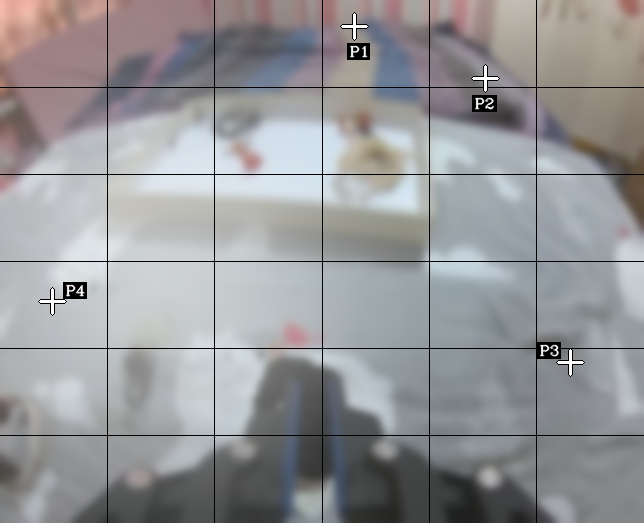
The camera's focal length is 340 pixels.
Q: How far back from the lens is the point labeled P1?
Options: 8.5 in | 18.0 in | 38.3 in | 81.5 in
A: 81.5 in
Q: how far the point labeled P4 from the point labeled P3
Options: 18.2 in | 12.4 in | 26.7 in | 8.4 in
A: 18.2 in
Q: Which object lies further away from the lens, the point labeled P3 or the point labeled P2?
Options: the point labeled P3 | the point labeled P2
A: the point labeled P2
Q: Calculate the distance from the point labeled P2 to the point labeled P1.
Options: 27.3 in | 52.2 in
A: 52.2 in
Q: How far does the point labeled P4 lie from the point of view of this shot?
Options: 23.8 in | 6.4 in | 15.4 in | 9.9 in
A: 9.9 in
